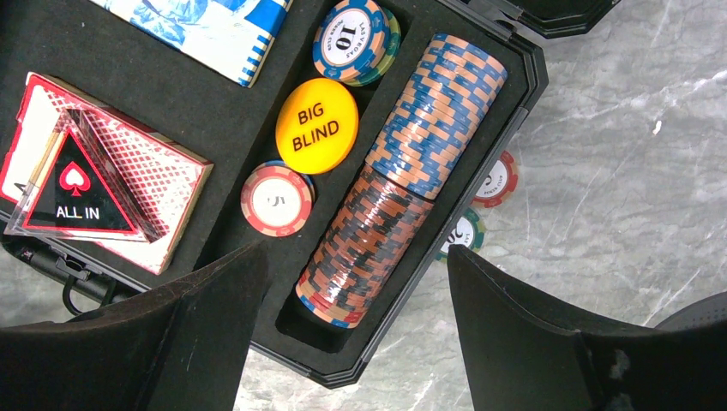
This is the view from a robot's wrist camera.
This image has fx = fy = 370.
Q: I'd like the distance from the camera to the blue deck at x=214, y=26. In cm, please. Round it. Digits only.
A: 16
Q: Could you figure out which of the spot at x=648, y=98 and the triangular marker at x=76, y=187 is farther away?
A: spot at x=648, y=98
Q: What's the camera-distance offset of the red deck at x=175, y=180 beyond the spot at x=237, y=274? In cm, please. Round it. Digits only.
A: 6
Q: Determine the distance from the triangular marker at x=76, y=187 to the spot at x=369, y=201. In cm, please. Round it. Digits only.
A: 14
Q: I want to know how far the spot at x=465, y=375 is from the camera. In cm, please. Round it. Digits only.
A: 26
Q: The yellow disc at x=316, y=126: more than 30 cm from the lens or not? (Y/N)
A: N
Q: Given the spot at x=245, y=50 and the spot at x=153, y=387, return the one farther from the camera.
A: spot at x=245, y=50
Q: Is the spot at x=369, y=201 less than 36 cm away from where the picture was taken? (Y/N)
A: Y
